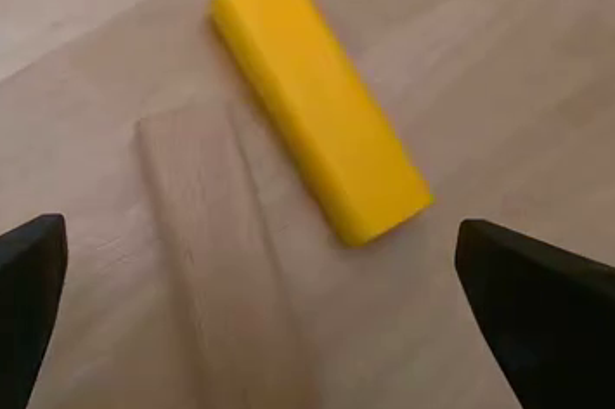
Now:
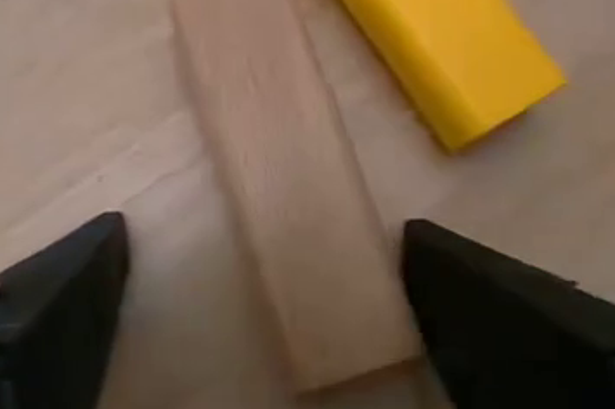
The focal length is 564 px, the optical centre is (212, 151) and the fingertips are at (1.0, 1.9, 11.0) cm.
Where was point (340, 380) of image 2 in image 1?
out of view
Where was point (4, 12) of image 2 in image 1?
out of view
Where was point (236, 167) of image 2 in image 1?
[183, 257]
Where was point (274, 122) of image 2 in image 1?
[214, 223]
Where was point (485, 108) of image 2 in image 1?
[372, 221]
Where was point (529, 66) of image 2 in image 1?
[405, 190]
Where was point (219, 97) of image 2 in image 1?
[174, 201]
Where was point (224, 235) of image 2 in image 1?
[171, 306]
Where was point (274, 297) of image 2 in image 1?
[209, 361]
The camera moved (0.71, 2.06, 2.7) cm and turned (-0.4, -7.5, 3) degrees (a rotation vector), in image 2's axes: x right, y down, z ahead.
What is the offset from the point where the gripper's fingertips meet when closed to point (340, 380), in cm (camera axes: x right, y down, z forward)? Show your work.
Match in image 1: out of view, so can't triangulate
Depth by eye ≈ 9.4 cm
Right of the camera = (x − centre x) × depth ÷ focal length = (340 − 212) × 9.4 ÷ 564 = 2.1 cm
Down from the camera = (y − centre y) × depth ÷ focal length = (380 − 151) × 9.4 ÷ 564 = 3.8 cm
From the fingertips = (right, down, depth) − fingertips = (2.1, 3.8, 9.4) − (1.0, 1.9, 11.0) = (1.1, 1.9, -1.6) cm
Between the fingers? maybe
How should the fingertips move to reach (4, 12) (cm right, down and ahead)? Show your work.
Match in image 1: out of view, so can't triangulate
Depth by eye ≈ 12.0 cm
Right of the camera = (x − centre x) × depth ÷ focal length = (4 − 212) × 12.0 ÷ 564 = -4.4 cm
Down from the camera = (y − centre y) × depth ÷ focal length = (12 − 151) × 12.0 ÷ 564 = -3.0 cm
From the fingertips = (right, down, depth) − fingertips = (-4.4, -3.0, 12.0) − (1.0, 1.9, 11.0) = (-5.4, -4.9, 1.0) cm
Between the fingers? no
